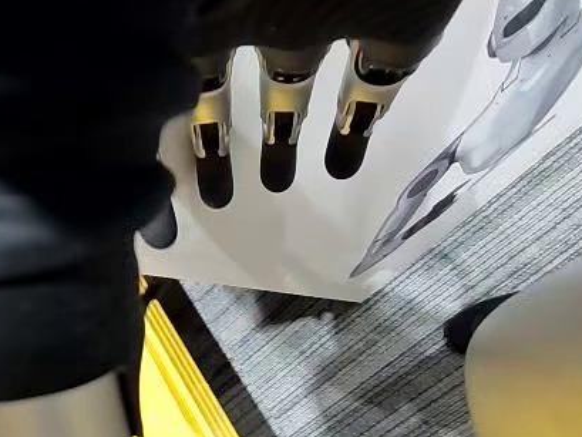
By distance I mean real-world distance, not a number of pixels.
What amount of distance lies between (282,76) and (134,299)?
7.1 cm

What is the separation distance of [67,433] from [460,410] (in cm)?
54.6

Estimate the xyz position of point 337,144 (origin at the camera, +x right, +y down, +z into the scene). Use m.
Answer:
(0.015, -0.024, 0.146)

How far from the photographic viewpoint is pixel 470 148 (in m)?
0.324

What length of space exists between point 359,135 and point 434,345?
1.507 feet

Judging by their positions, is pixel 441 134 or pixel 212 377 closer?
pixel 441 134

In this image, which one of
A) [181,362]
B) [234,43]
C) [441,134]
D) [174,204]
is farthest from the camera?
[181,362]

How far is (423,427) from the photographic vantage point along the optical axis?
520 millimetres

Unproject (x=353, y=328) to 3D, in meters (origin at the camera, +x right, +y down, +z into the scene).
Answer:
(0.082, 0.146, 0.566)

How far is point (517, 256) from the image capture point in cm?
52.5

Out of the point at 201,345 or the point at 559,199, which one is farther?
the point at 201,345

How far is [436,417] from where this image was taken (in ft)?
1.697

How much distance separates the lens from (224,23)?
0.063 meters

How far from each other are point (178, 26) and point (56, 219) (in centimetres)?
2.7

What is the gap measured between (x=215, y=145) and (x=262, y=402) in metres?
0.544

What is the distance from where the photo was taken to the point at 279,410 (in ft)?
1.913

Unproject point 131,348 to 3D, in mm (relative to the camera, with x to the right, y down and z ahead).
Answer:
(-25, 20, 64)

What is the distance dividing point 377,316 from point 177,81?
1.774 feet

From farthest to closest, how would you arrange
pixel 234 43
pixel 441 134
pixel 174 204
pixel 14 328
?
pixel 441 134, pixel 174 204, pixel 234 43, pixel 14 328

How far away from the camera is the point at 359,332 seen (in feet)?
1.843

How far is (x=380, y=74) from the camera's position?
109 millimetres

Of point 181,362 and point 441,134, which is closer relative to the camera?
point 441,134

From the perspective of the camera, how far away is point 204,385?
1.540ft
